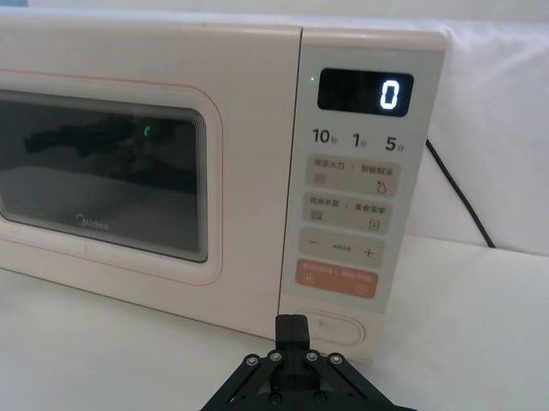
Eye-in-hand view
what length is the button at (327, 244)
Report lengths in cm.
5.8
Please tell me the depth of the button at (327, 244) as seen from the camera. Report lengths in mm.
240
